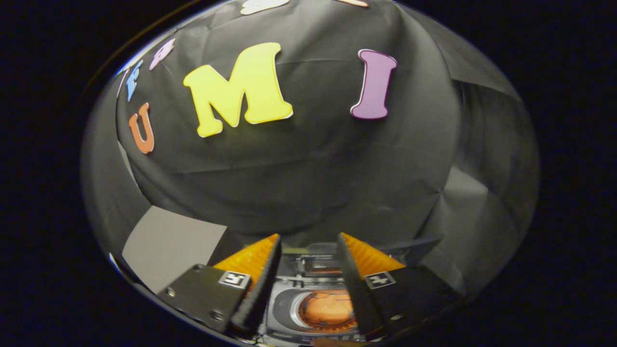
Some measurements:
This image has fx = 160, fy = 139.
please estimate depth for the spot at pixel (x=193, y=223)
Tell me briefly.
Approximately 24.2 cm.
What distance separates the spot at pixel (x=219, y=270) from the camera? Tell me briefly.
Roughly 6.4 cm.
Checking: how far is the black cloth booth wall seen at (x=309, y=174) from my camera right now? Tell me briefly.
Estimated at 59.9 cm.
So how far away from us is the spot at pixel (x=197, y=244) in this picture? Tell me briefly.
Depth: 19.9 cm.
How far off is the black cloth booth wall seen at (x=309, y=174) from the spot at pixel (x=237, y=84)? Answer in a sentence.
They're about 44.7 cm apart.
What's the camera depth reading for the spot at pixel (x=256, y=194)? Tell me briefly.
Depth: 64.8 cm.
